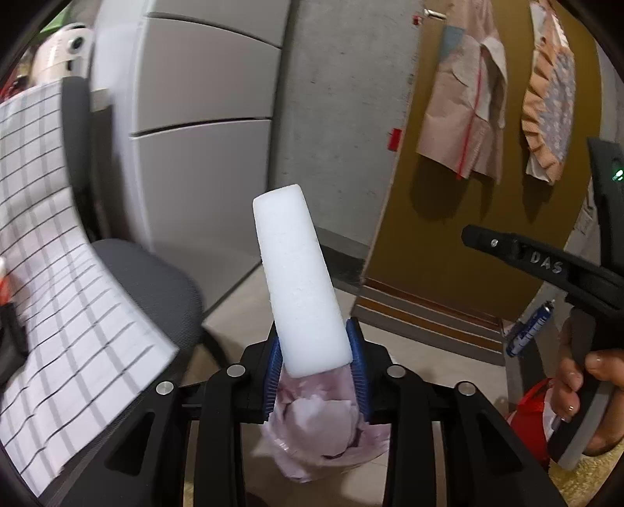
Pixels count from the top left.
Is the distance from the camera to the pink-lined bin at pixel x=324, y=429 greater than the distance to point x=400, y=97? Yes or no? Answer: no
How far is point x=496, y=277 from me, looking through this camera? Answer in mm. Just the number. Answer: 733
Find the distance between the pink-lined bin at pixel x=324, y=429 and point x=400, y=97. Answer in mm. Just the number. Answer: 954
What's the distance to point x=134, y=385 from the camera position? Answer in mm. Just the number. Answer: 133
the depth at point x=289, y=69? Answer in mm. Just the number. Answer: 650
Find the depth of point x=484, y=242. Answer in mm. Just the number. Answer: 146
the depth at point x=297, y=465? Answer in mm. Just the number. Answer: 268
